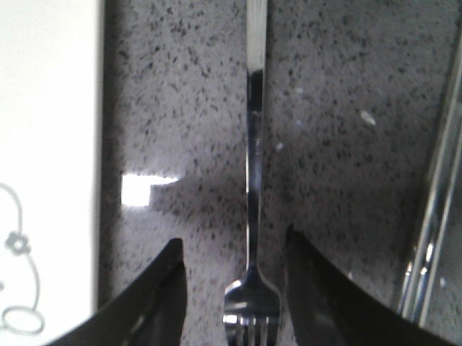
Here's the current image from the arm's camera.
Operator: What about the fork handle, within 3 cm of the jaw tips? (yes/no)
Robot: No
